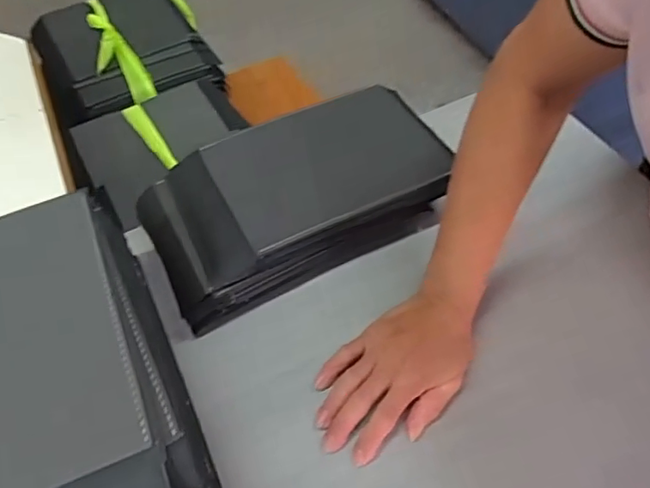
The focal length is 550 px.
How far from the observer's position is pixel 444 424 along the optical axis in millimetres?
497

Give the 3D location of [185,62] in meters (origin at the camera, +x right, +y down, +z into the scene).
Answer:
(-0.241, -0.313, 0.935)

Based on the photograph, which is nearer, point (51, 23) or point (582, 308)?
point (582, 308)

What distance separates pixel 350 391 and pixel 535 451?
164 millimetres

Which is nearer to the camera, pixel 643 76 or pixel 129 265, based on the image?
pixel 643 76

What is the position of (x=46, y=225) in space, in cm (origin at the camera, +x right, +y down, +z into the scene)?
(-22.8, -1.5, 43.7)

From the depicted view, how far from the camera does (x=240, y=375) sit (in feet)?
1.68

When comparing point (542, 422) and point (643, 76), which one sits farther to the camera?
point (542, 422)

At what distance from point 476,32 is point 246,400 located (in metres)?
1.57

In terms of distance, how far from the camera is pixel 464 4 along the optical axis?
1.65 m

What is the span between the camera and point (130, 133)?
2.709 ft

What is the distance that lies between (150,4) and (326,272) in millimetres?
814

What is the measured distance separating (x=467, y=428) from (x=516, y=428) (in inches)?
1.65

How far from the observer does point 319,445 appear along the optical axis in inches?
18.94

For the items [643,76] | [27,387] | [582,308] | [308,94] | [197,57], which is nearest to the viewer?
[643,76]

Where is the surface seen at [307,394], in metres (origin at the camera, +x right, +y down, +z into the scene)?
(-0.016, 0.138, 0.504)

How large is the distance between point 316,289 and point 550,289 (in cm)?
22.9

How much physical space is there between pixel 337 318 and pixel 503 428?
176 mm

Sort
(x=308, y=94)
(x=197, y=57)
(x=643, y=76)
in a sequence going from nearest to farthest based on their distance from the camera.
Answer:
(x=643, y=76) < (x=197, y=57) < (x=308, y=94)

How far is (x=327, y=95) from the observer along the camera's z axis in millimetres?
1743

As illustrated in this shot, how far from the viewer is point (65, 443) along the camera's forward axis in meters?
0.43

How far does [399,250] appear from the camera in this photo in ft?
1.94

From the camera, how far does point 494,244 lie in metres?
0.49
